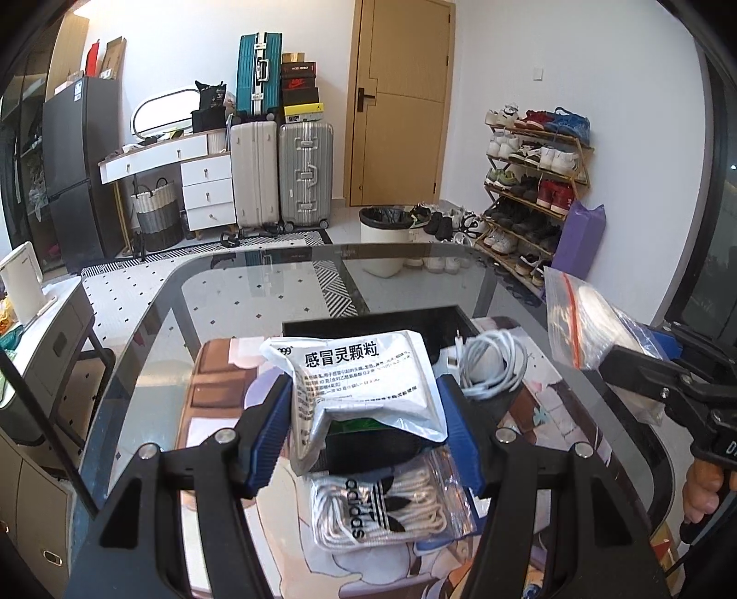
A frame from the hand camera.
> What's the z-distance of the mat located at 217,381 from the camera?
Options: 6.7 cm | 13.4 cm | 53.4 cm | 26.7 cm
26.7 cm
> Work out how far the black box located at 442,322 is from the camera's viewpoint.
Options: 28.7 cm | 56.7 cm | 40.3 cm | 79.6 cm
28.7 cm
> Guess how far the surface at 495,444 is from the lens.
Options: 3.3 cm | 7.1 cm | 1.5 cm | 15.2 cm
7.1 cm
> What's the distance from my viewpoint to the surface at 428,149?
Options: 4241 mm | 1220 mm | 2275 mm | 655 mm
2275 mm
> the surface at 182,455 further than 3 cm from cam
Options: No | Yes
Yes
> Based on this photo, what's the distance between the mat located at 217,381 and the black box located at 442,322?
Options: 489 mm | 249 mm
249 mm
